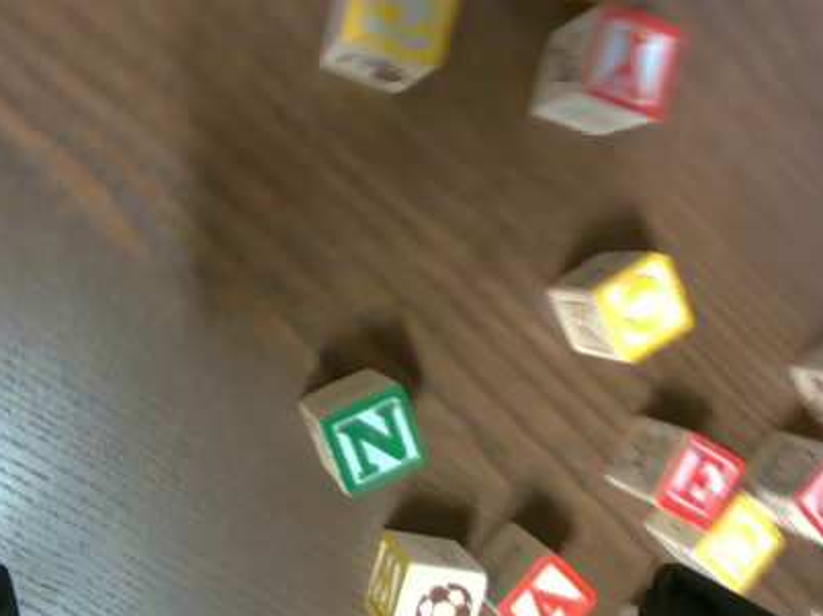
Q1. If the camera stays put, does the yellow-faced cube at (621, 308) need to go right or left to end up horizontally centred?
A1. Left

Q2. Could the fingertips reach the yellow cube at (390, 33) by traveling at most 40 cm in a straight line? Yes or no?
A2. Yes

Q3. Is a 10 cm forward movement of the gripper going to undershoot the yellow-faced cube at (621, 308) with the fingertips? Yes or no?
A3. Yes

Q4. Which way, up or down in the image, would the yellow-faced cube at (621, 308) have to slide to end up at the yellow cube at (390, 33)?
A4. Up

